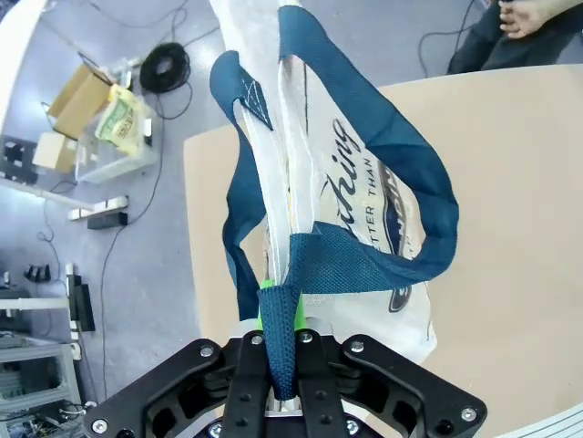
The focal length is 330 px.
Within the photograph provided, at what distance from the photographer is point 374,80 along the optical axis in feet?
4.66

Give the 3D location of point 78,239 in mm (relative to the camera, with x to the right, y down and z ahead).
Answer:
(-1325, 102, 1766)

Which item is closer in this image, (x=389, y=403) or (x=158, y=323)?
(x=389, y=403)

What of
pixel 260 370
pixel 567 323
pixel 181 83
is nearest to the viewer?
pixel 260 370

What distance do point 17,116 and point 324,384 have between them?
3487 mm

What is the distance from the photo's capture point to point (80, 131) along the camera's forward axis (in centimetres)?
166.6

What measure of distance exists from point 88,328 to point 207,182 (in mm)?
1649

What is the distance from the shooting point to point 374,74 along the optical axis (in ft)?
4.68

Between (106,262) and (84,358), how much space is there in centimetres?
65.6

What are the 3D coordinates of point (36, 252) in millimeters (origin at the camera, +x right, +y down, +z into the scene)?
(-1859, 213, 1900)

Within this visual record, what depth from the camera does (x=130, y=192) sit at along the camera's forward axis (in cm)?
168.6

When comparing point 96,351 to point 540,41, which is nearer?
point 540,41

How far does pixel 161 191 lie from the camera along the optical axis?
162.7 centimetres

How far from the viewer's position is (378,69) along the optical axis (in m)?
1.42

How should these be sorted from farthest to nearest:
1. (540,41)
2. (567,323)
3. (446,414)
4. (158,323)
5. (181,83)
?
(181,83) → (158,323) → (540,41) → (567,323) → (446,414)

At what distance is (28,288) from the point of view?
74.71 inches

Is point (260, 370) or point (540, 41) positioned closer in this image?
point (260, 370)

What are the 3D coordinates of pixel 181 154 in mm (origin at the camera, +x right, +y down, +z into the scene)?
(-566, -354, 1623)

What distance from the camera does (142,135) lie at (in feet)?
5.15

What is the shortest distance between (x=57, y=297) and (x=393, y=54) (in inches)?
96.73

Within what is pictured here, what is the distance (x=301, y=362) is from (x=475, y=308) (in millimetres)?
419

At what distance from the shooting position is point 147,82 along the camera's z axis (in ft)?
5.76

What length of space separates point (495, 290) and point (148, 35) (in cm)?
237.7
